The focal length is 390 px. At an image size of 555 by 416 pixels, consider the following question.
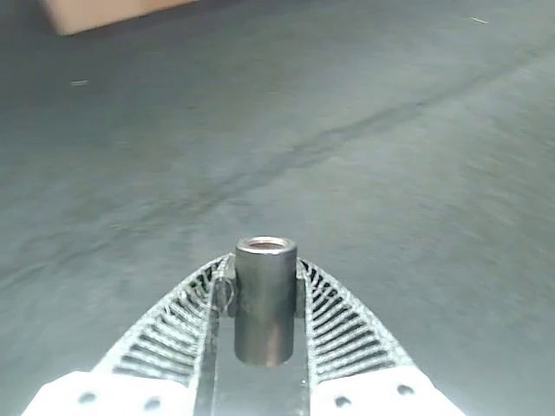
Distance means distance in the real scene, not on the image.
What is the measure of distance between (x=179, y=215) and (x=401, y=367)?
167 mm

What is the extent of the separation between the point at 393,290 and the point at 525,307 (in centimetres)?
6.4

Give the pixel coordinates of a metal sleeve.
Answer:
(264, 303)

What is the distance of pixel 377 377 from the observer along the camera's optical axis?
0.080 metres

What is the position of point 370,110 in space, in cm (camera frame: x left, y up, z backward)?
(-5.6, 6.7, -26.7)

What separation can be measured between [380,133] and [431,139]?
33 mm

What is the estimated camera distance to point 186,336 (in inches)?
3.59

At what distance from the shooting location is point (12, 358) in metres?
0.180

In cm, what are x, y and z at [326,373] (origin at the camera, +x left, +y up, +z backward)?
(-0.8, -3.5, -8.3)

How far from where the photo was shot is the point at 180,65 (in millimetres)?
296

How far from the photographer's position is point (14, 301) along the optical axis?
196 millimetres

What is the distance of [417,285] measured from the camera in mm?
198

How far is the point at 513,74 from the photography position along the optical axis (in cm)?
28.8

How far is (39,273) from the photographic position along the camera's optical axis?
204mm

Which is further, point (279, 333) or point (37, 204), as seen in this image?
point (37, 204)

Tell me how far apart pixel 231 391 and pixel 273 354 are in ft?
0.209

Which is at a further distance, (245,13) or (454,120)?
(245,13)
